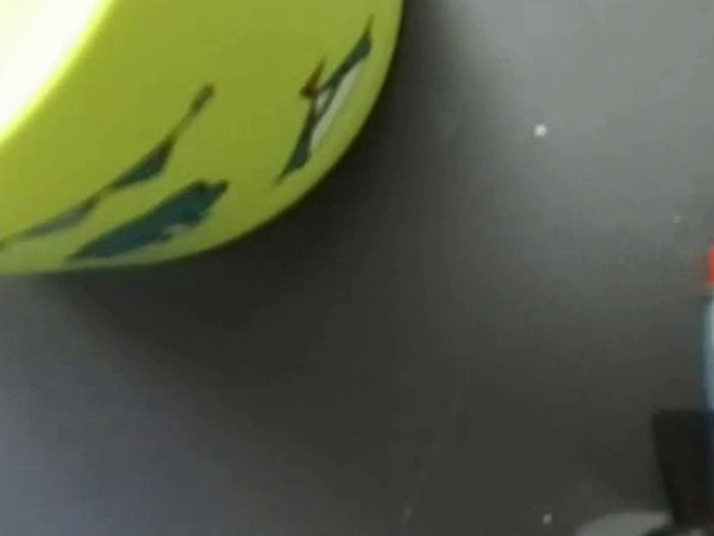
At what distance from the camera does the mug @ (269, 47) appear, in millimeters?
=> about 128 millimeters
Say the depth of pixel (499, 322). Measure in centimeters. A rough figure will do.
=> about 18 centimeters
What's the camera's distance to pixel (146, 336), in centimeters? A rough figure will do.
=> about 19 centimeters
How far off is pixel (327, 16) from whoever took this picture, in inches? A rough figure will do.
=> about 6 inches
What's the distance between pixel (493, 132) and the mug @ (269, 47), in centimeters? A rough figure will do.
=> about 6 centimeters
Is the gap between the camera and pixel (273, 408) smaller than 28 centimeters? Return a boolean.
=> true
